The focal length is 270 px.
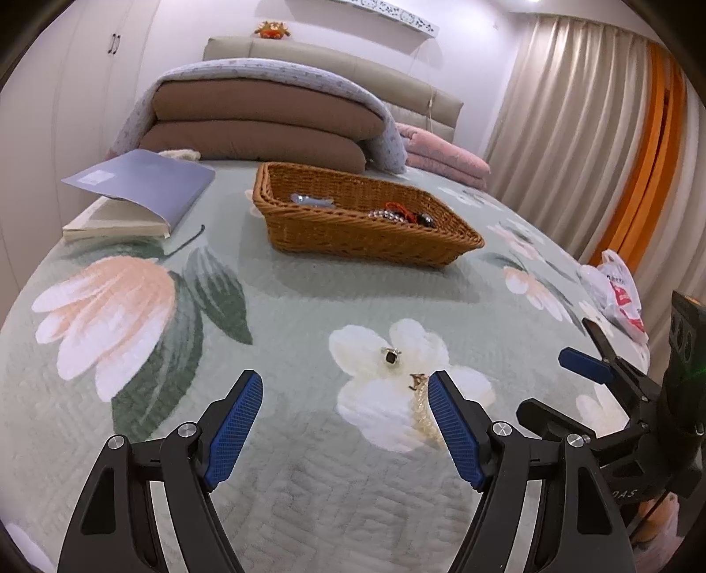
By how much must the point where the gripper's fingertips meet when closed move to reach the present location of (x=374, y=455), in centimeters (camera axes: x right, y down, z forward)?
(1.7, 5.9, 1.6)

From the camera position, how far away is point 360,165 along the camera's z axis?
71.4 centimetres

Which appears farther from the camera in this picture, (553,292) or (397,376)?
(553,292)

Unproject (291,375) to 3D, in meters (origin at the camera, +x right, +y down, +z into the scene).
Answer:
(-0.038, 0.050, 0.178)

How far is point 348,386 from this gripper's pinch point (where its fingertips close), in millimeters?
58

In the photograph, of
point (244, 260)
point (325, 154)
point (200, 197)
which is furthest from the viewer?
point (325, 154)

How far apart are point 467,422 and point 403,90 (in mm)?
2124

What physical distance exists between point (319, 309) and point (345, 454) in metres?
0.129

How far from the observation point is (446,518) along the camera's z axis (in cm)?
11.9

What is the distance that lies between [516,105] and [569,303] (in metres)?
2.256

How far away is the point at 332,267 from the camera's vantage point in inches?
11.62

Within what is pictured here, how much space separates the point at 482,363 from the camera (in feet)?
0.781

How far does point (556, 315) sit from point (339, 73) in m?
1.820

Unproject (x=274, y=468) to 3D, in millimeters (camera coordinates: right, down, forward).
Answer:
(-40, 92, 126)

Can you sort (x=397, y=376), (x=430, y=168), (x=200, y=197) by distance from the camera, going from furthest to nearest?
(x=430, y=168) > (x=200, y=197) > (x=397, y=376)

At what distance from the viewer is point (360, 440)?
0.503 feet

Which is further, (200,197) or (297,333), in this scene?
(200,197)

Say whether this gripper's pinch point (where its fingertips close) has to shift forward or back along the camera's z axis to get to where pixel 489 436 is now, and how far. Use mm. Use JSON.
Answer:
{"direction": "back", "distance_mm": 61}

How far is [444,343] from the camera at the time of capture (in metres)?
0.246

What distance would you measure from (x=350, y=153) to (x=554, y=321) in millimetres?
648

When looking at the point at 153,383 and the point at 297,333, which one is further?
the point at 297,333

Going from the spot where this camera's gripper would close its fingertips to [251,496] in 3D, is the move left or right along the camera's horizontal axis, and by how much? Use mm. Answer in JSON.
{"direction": "left", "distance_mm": 50}

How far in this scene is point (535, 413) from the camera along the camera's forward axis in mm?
121

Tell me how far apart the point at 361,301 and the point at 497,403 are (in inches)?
6.27

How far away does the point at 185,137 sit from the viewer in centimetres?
47.9

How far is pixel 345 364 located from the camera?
0.198 metres

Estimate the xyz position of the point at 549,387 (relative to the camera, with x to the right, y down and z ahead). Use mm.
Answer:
(224, 96, 232)
